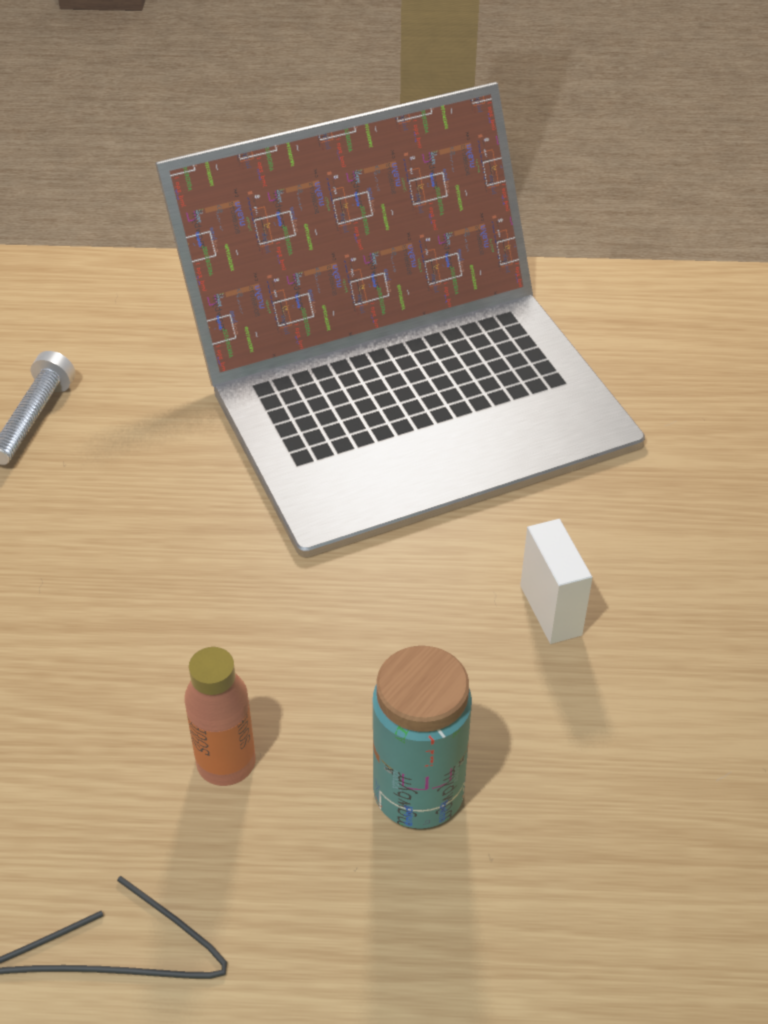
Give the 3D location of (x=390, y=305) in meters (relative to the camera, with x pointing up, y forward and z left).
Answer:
(0.193, 1.294, -0.006)

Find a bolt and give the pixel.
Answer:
(46, 382)

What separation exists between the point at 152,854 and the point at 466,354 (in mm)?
558

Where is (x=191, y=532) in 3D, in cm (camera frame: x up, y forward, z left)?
(-1.7, 114.9, 16.0)

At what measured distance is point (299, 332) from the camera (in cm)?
126.9

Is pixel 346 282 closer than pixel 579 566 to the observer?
No

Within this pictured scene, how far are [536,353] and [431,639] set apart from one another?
1.112 ft

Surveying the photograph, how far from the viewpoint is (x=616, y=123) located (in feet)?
10.738

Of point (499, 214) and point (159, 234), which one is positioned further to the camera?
point (159, 234)

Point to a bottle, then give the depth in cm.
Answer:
(219, 718), 92.6 cm

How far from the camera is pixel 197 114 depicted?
3.296 meters

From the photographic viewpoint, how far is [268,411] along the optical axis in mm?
1231

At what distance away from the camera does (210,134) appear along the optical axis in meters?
3.238

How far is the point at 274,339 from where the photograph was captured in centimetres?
126.2

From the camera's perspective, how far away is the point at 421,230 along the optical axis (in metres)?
1.286

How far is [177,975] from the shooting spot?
888 millimetres

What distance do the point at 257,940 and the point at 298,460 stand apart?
0.430 m

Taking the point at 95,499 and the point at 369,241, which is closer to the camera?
the point at 95,499

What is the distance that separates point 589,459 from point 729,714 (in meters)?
0.269
